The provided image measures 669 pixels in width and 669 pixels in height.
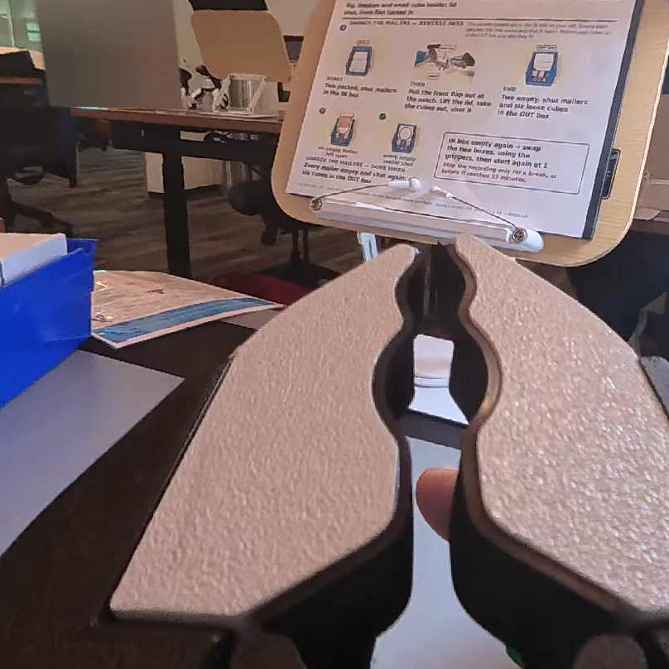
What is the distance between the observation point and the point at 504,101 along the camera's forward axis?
0.523 metres

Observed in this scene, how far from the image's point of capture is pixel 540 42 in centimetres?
51.0

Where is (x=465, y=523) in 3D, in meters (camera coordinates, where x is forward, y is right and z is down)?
(0.075, 0.016, 0.021)

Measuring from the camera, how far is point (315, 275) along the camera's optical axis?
3105 mm

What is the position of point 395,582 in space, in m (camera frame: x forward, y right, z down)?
(0.074, 0.008, 0.027)

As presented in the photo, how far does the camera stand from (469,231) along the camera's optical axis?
1.677 feet

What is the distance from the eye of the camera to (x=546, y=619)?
0.221 feet

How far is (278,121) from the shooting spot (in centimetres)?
218.2

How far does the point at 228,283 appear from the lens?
254.5cm

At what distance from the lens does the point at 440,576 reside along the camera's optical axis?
15.07 inches

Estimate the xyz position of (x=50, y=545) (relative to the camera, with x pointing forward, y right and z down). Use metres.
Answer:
(0.077, -0.028, 0.022)

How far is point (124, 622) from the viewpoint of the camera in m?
0.069
